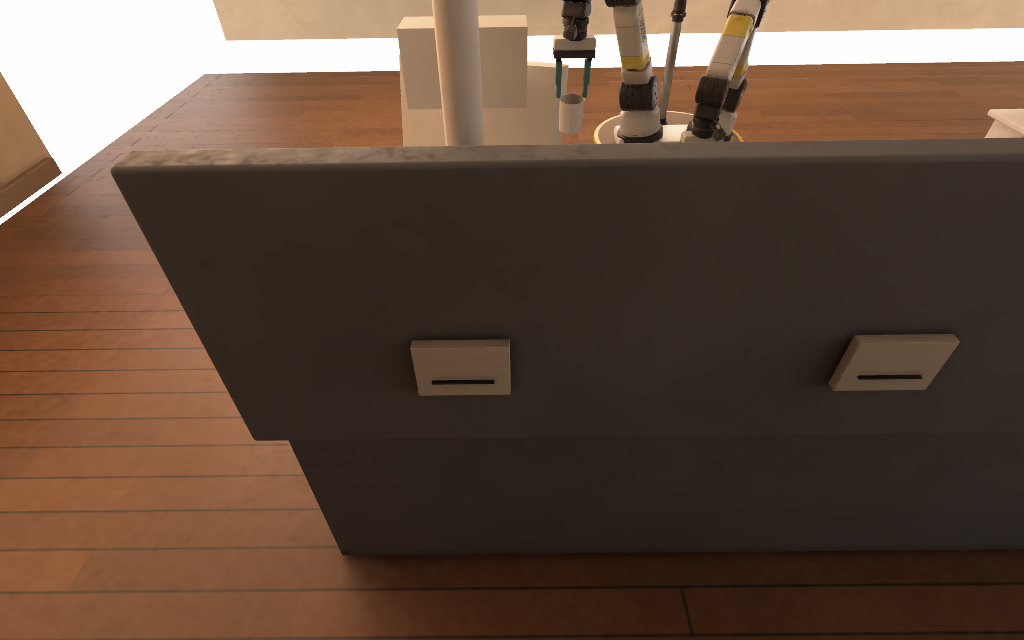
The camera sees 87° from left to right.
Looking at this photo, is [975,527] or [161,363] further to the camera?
[161,363]

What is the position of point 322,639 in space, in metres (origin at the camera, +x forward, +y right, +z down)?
(1.612, -0.564, 0.952)

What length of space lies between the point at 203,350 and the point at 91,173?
251.2cm

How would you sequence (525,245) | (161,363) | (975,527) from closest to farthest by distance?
(525,245)
(975,527)
(161,363)

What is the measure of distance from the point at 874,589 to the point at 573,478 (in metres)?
1.065

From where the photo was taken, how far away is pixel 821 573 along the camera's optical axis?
5.699 ft

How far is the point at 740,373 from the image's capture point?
1.061 metres

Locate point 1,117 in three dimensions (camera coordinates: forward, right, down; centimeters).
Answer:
(358.2, -338.0, -134.1)

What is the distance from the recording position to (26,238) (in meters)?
3.330

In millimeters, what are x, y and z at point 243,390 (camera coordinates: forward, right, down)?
(1089, -540, 142)

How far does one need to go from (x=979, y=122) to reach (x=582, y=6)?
4.913m

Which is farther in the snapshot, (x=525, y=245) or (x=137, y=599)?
(x=137, y=599)

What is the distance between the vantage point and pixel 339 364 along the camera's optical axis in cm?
104.1

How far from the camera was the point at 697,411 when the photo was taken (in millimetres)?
1137

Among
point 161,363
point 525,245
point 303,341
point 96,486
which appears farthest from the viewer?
point 161,363

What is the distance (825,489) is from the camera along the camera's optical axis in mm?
1546

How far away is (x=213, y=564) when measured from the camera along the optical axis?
70.32 inches

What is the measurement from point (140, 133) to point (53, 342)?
2.732 meters

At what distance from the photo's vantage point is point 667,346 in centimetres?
101.2

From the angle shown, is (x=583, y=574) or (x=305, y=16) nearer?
(x=583, y=574)

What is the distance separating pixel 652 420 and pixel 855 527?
1033mm

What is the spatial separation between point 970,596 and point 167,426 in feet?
9.570

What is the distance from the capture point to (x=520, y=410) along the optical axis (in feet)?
3.717
